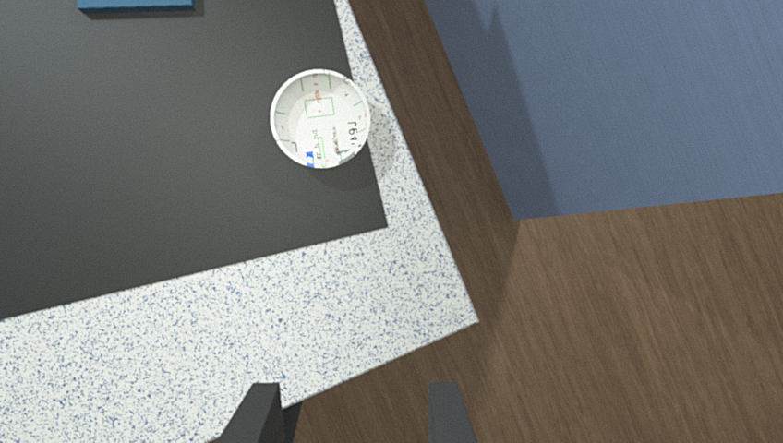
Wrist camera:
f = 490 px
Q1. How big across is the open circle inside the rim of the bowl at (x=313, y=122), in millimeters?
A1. 78 mm.

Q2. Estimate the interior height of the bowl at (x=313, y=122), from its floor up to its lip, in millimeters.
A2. 19 mm.

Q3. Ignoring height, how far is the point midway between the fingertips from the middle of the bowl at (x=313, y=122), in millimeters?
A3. 140 mm.

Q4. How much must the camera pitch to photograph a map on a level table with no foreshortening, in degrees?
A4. 6 deg.

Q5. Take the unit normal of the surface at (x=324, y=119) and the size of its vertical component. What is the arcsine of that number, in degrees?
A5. 90 deg.

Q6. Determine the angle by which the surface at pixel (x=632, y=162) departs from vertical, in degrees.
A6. 0 deg.

